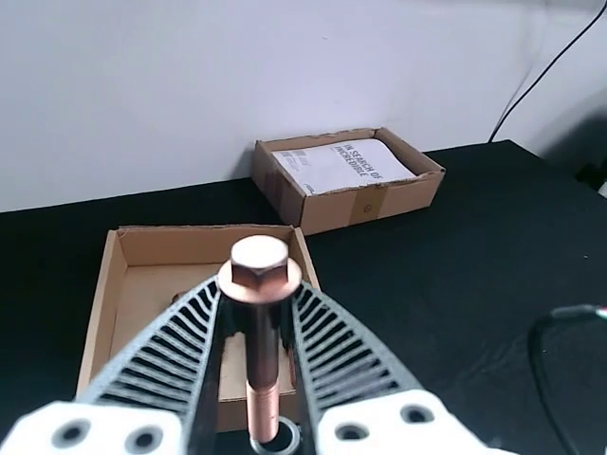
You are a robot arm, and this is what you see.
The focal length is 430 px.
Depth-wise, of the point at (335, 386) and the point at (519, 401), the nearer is the point at (335, 386).
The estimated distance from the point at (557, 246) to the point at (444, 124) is 207 mm.
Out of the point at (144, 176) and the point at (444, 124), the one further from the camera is the point at (444, 124).
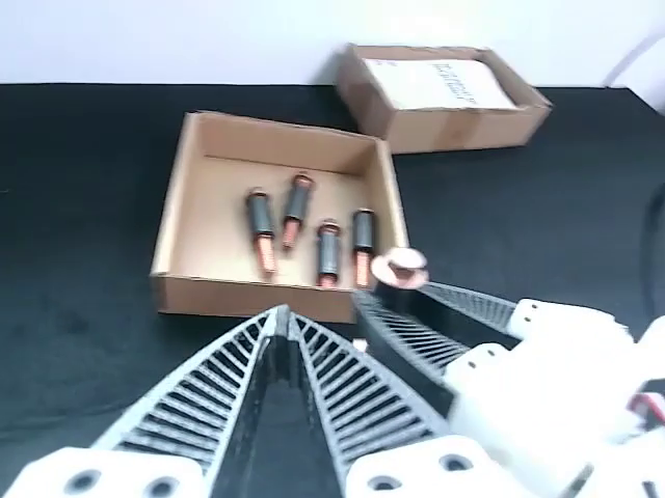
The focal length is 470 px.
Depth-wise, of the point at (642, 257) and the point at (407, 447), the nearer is the point at (407, 447).
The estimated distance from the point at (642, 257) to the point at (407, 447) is 445 mm.
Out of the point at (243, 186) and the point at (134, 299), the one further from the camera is the point at (243, 186).
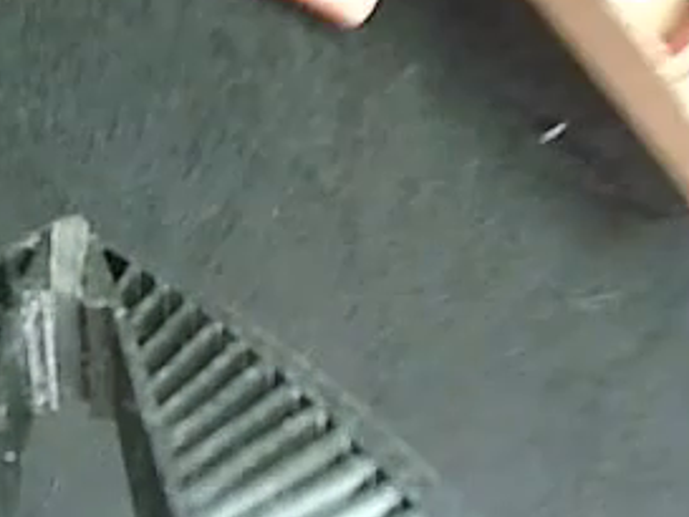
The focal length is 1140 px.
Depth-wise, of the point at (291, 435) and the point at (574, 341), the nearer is the point at (291, 435).
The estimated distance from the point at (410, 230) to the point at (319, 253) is 20 mm.
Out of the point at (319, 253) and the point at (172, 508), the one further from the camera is the point at (319, 253).
